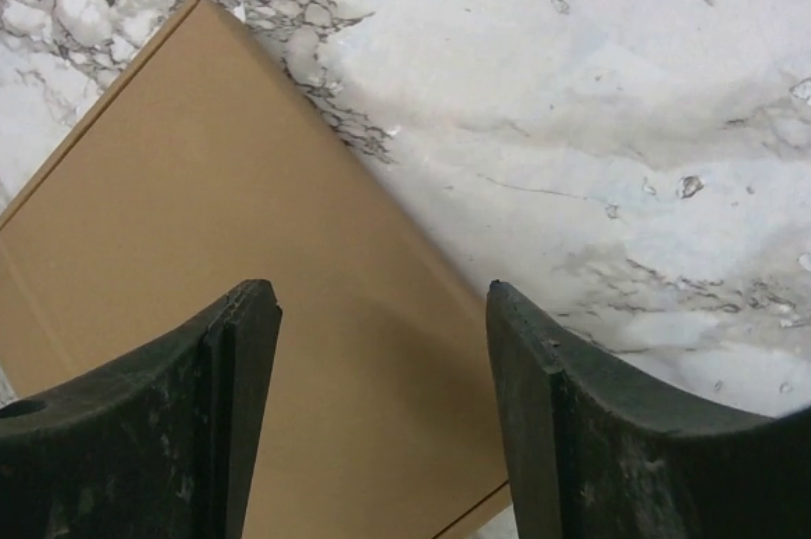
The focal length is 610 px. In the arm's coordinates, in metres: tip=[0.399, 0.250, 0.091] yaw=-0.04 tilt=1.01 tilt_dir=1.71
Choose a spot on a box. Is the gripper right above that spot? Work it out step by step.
Box: pixel (202, 191)
Going straight down, the gripper lands at: (422, 289)
Error right in the image ≈ -0.078 m
Error up in the image ≈ 0.035 m
Image right, in the arm's axes = (cos(yaw), sin(yaw)) = (cos(-0.04), sin(-0.04)) = (0.999, -0.040)
Image up, in the arm's axes = (-sin(yaw), cos(yaw)) = (0.040, 0.999)
Move = error right × image right + error up × image up = -0.078 × (0.999, -0.040) + 0.035 × (0.040, 0.999) = (-0.077, 0.038) m
New position = tip + move = (0.399, 0.250) + (-0.077, 0.038) = (0.322, 0.288) m
Length of the move = √((-0.077)² + 0.038²) = 0.086 m
Lined up (within 0.02 m)? 0.086 ≥ 0.02, so no
